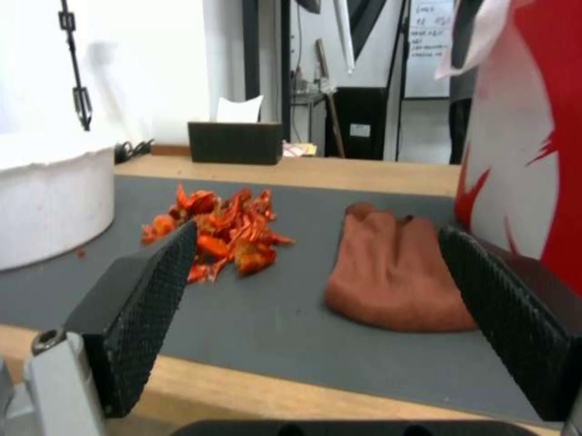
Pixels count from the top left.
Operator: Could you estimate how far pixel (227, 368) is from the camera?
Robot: 22.7 centimetres.
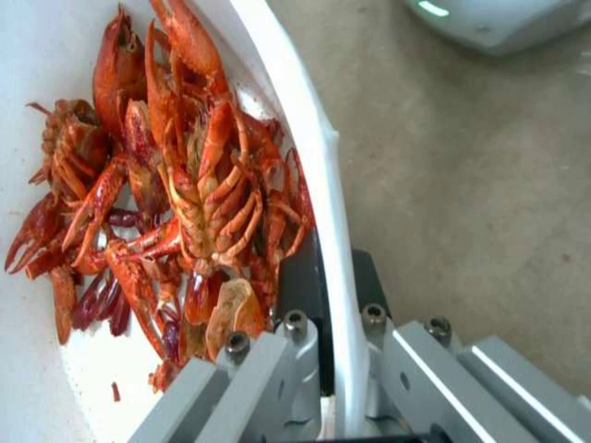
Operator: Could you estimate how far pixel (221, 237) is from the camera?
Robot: 15.6 centimetres.
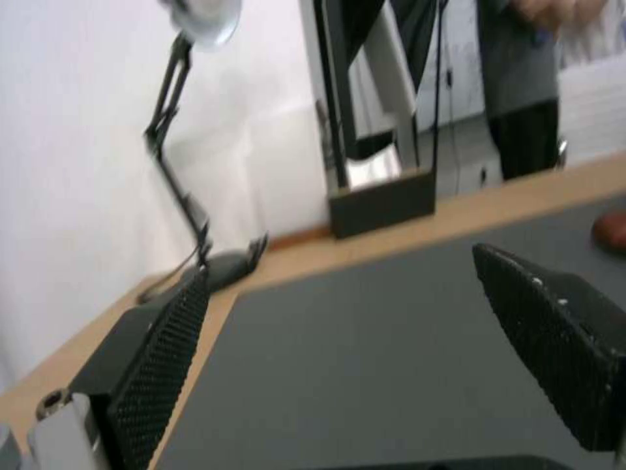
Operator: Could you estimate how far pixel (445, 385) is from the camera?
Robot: 23.8 centimetres.
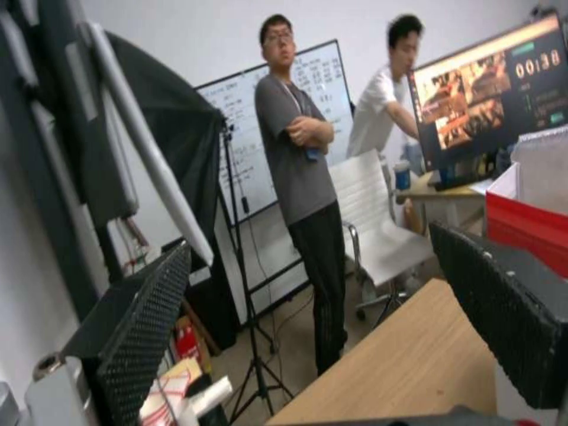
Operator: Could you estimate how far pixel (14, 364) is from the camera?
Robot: 47.2 centimetres.
